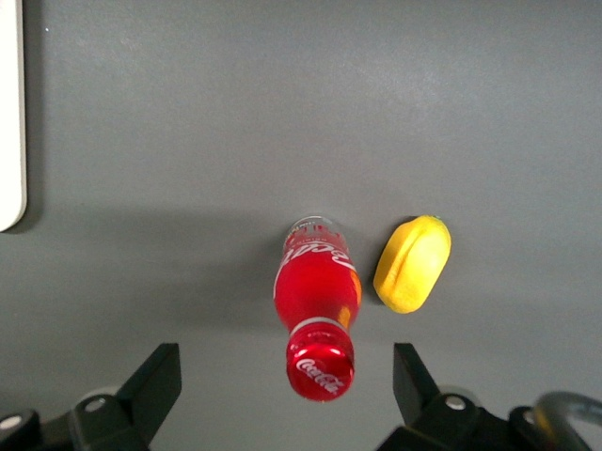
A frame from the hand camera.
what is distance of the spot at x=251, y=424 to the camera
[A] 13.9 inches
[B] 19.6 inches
[A]
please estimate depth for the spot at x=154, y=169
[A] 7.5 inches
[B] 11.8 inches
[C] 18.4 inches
[B]
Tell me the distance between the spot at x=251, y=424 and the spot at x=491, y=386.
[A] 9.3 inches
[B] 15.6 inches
[A]
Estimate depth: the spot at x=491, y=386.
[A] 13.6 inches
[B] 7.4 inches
[A]
